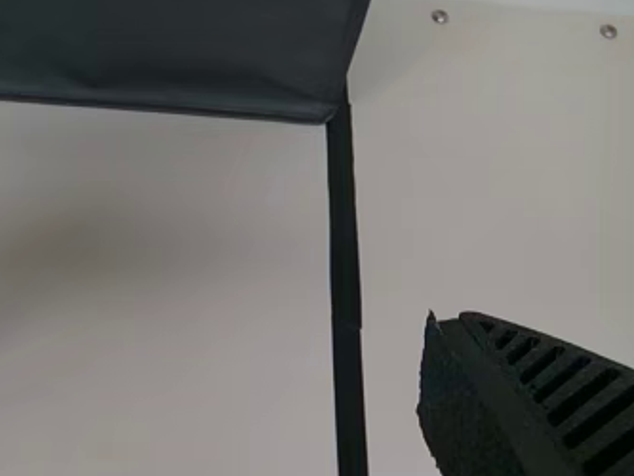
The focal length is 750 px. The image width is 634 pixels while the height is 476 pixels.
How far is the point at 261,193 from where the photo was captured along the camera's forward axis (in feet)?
1.688

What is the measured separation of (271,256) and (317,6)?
0.157 m

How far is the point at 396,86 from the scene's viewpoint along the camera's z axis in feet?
1.910

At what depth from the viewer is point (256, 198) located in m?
0.511

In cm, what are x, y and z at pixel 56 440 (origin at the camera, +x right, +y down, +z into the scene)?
(-14.9, 11.6, 40.7)

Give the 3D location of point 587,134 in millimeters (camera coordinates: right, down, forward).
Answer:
(200, -76, 594)

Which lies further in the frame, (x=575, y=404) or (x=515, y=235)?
(x=515, y=235)

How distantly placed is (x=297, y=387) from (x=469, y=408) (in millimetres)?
362

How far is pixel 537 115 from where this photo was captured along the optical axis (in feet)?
1.949

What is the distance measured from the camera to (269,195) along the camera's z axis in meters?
0.515

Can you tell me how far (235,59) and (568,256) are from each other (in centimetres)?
26.2

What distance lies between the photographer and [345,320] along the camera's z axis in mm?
479

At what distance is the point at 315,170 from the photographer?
20.93 inches

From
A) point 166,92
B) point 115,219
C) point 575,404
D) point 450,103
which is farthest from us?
point 450,103

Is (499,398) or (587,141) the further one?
(587,141)

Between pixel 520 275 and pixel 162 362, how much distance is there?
246 millimetres

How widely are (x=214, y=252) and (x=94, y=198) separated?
0.088 m

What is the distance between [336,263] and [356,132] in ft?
0.359

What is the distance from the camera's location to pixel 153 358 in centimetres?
44.2

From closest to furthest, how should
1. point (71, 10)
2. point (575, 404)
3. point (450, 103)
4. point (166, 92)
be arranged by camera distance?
point (575, 404) → point (71, 10) → point (166, 92) → point (450, 103)

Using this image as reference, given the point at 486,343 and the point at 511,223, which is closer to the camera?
the point at 486,343

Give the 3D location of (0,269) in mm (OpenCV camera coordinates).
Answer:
(-199, 19, 451)

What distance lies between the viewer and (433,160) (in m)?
0.554
